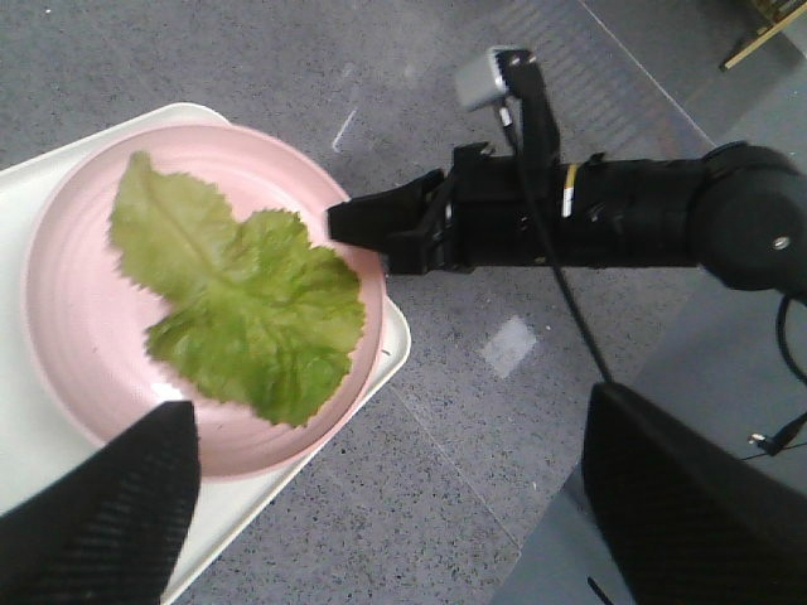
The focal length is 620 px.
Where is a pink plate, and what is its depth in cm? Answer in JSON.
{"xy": [88, 318], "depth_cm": 35.8}
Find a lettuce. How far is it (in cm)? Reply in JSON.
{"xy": [261, 328], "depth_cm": 36.6}
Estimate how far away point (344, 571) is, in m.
0.394
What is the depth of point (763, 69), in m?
1.105
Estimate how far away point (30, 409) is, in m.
0.348
